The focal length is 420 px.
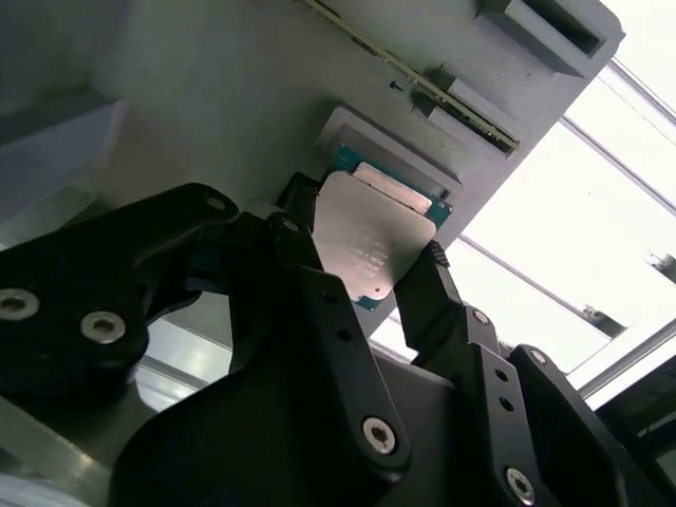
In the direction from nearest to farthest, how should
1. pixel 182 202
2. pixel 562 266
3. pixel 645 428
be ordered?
1. pixel 182 202
2. pixel 562 266
3. pixel 645 428

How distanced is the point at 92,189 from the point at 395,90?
130mm

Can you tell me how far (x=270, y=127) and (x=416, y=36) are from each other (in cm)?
6.2

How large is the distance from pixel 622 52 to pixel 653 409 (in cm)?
158.1

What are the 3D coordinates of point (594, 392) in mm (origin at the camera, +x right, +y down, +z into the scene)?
(148, 81, 238)

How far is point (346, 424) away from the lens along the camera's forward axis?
0.061 m

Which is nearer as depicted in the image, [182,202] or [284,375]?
[284,375]

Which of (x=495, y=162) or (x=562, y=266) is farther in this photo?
(x=562, y=266)

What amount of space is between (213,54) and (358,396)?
13.2 centimetres

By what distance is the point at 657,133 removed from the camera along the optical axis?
0.550 feet

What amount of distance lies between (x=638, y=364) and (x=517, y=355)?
0.164 meters

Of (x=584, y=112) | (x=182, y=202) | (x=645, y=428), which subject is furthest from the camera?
(x=645, y=428)

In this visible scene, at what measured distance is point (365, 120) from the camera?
5.92 inches

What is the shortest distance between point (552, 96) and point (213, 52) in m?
0.124

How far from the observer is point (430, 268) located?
0.472 feet

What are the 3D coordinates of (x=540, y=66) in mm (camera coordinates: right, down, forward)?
(73, -66, 148)

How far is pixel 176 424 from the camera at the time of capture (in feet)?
0.199

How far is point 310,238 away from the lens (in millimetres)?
112

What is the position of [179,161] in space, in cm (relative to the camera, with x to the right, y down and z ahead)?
(-6.3, -3.6, 16.8)

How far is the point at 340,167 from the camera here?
0.449 feet

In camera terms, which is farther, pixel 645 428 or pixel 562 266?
pixel 645 428

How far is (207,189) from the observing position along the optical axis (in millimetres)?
112

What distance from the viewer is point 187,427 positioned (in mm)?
61
